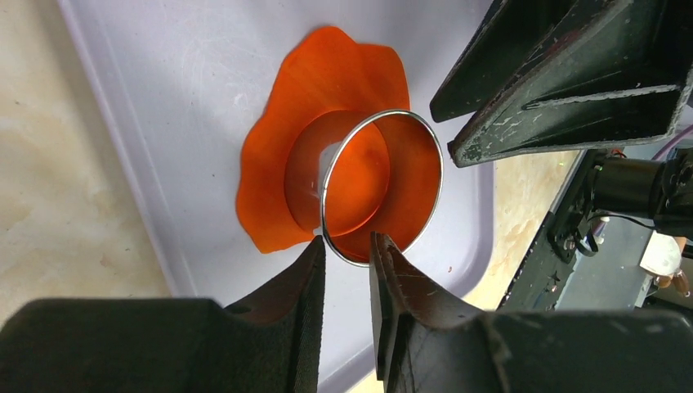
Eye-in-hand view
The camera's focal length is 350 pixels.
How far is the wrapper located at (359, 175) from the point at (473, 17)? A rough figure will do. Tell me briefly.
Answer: Just about 135 mm.
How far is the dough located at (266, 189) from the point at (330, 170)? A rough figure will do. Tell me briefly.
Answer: Just about 39 mm.
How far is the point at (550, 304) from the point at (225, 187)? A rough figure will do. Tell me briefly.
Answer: Just about 407 mm.
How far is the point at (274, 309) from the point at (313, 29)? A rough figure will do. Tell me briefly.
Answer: Just about 131 mm.
